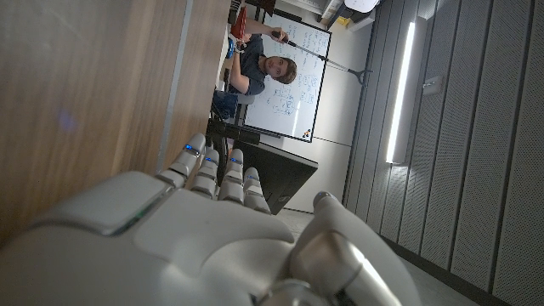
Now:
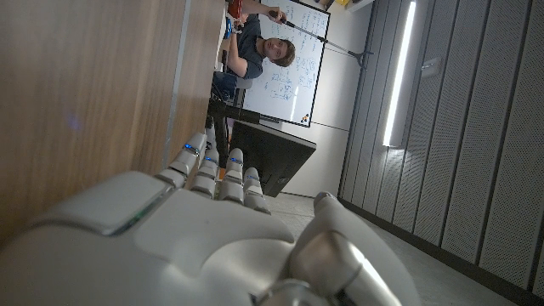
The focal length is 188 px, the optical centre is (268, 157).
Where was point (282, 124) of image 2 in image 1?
[284, 139]
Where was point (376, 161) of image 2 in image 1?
[379, 177]
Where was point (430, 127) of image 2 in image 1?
[434, 145]
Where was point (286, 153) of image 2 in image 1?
[288, 171]
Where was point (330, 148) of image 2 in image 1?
[332, 164]
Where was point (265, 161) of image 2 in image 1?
[266, 179]
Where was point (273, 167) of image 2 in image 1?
[274, 184]
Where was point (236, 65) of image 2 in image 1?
[238, 82]
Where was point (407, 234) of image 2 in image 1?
[414, 255]
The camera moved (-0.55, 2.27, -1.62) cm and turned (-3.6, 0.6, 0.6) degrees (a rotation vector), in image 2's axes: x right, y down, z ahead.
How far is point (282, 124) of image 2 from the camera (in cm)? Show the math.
Match in image 1: (284, 139)
Lens distortion: small
Without the rotation = (284, 139) rotated by (3.6, -0.6, -0.6) degrees = (282, 127)
Shift in y = 127 − 124 = 3 px, too small to triangulate
Estimated depth ≈ 226.7 cm
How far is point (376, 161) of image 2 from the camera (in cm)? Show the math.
Match in image 1: (379, 177)
Lens distortion: small
Without the rotation = (379, 177) rotated by (3.6, -0.6, -0.6) degrees = (376, 164)
Shift in y = 164 − 161 = 3 px, too small to triangulate
Estimated depth ≈ 194.5 cm
